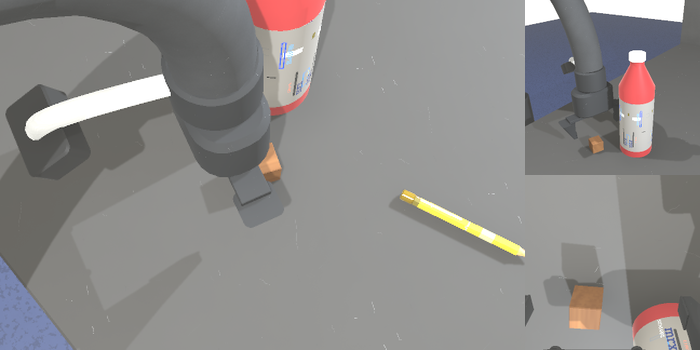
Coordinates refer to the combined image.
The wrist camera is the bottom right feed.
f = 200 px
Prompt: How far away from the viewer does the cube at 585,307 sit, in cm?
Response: 15.7cm.

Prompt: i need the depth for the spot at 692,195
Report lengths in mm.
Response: 127mm.

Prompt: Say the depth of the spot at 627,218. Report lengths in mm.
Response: 138mm.

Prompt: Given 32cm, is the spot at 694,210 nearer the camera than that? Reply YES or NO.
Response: YES.

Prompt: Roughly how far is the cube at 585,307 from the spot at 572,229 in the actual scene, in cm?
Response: 5.8cm.

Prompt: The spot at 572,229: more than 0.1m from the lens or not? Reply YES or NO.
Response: YES.

